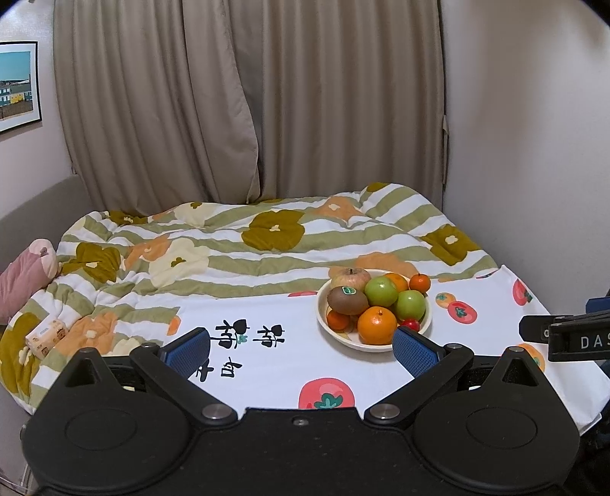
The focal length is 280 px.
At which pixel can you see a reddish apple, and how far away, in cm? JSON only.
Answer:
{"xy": [350, 276], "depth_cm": 47.1}

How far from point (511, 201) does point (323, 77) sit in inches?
40.96

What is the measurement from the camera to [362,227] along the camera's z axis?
105.8cm

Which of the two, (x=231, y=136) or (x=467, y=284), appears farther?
(x=231, y=136)

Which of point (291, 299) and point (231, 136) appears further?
point (231, 136)

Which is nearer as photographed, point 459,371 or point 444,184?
point 459,371

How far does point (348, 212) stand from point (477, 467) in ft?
4.138

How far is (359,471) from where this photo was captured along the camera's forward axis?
1.70 inches

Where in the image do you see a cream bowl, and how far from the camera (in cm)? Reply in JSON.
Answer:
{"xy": [323, 321], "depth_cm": 44.3}

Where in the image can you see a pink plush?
(23, 275)

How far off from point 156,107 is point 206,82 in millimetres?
313

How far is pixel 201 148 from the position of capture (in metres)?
1.279

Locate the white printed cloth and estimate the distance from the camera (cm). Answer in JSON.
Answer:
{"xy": [267, 366], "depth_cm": 40.7}

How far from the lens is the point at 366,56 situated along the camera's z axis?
1111mm

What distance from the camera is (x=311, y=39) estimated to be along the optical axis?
1061mm

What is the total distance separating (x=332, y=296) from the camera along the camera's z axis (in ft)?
1.398

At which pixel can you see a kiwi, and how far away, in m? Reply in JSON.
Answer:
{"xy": [348, 300], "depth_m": 0.418}

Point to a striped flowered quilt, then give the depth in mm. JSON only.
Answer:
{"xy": [267, 244], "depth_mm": 1074}

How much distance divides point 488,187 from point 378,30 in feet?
3.066

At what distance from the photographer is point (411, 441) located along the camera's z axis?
0.165ft

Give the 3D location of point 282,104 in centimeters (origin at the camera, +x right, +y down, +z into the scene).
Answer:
(-8.8, -79.1, 124.3)

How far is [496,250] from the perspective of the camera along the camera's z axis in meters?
1.056

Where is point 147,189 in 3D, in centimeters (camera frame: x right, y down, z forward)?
(-88.1, -43.5, 143.1)
